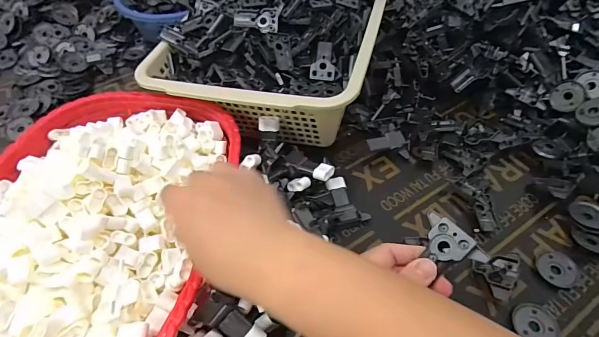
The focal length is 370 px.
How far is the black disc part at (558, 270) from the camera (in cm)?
41.8
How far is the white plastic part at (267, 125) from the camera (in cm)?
47.3
